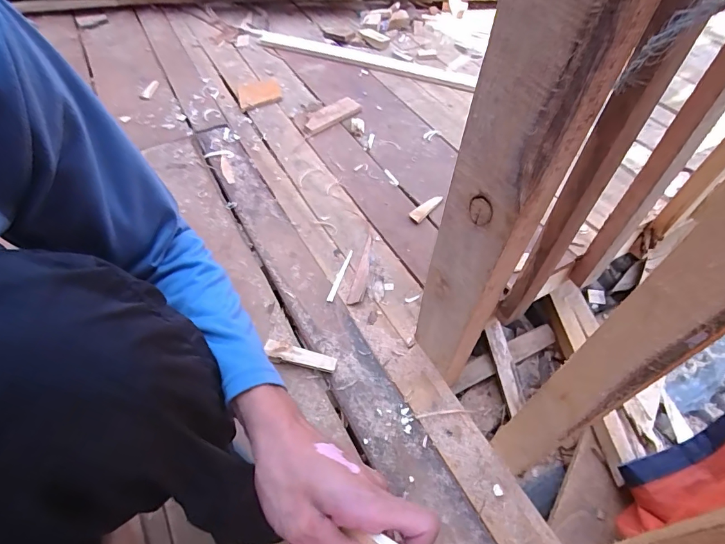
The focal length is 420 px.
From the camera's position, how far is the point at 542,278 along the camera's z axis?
0.712m

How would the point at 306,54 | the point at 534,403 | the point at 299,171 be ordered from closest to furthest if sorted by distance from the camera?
the point at 534,403 < the point at 299,171 < the point at 306,54

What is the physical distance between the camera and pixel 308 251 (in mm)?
839

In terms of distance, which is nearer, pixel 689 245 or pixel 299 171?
pixel 689 245

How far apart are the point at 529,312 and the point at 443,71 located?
77.3cm

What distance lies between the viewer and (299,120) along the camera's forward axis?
1.128 meters

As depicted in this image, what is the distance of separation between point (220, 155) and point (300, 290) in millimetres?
475

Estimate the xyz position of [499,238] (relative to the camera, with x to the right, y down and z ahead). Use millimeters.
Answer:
(132, -33, 403)

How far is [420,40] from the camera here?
1.460m

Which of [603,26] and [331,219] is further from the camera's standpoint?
[331,219]

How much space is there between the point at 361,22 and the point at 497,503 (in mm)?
1544

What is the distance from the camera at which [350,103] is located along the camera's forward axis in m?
1.176

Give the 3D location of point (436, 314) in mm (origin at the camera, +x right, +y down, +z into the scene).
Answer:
(106, 60, 600)

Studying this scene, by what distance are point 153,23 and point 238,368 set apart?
1698 millimetres

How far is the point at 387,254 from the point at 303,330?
0.768 feet

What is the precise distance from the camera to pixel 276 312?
75.4 centimetres

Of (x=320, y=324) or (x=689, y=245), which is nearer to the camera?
(x=689, y=245)

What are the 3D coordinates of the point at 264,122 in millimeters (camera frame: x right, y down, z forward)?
(-264, -402, 1125)

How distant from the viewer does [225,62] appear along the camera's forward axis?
53.19 inches

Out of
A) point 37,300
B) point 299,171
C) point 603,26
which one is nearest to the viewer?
point 37,300

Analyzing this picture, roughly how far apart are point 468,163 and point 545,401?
0.863 feet

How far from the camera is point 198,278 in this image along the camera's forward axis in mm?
386

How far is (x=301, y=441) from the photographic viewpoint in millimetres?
299
